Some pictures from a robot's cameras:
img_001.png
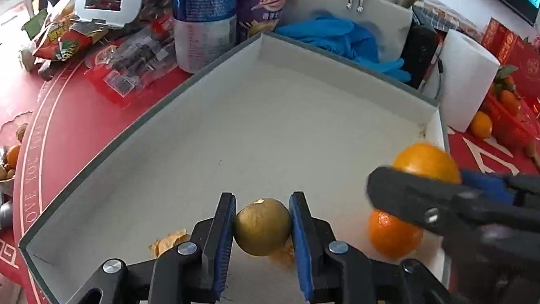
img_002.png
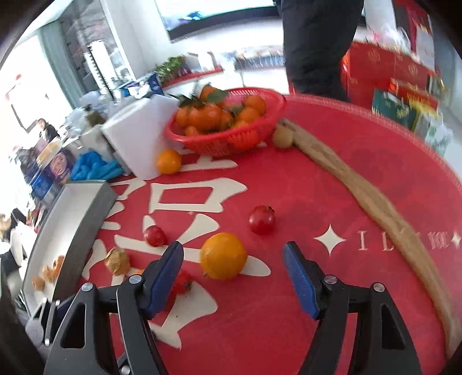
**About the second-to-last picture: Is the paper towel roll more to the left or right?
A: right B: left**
A

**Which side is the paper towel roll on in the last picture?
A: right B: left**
B

